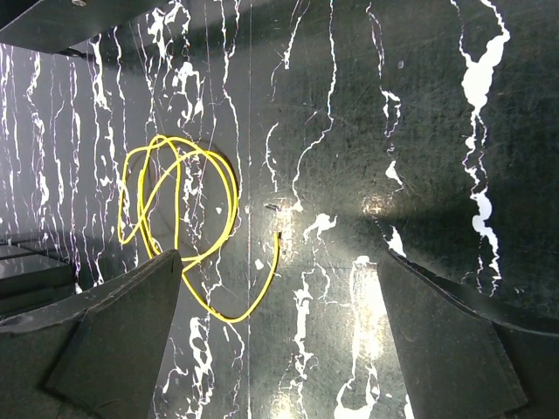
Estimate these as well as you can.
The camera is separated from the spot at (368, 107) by 16.6 cm.
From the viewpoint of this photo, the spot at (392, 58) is 15.7 cm away.
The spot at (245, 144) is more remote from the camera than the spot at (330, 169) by 3.4 cm.
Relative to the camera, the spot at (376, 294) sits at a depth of 17.3 cm.
